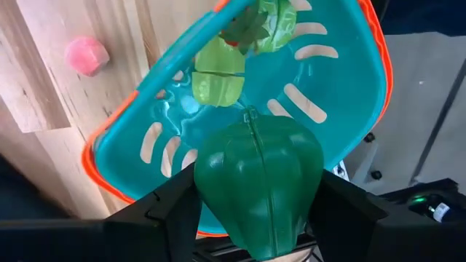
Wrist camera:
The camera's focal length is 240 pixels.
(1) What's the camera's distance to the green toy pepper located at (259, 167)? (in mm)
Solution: Roughly 70 millimetres.
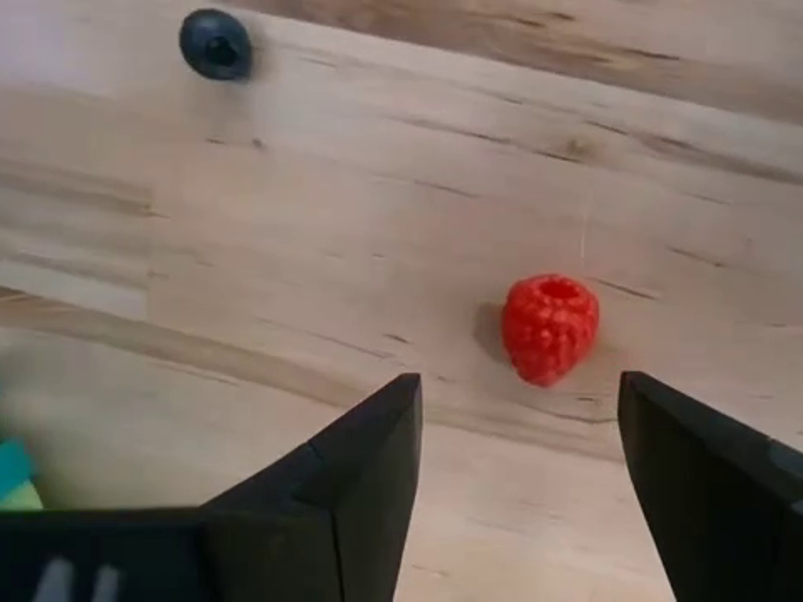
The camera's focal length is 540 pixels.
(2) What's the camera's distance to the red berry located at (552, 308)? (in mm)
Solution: Roughly 122 millimetres.
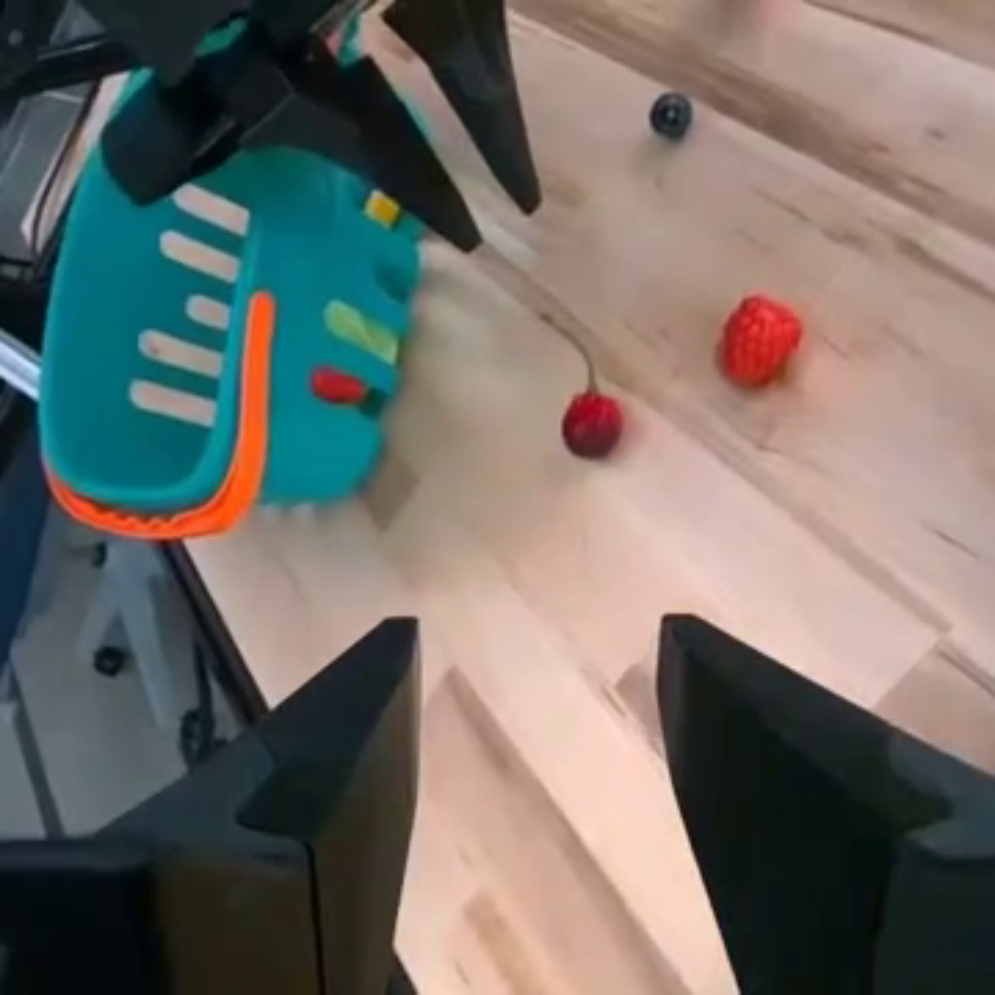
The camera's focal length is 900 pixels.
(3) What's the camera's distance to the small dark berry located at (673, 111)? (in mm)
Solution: Roughly 326 millimetres.
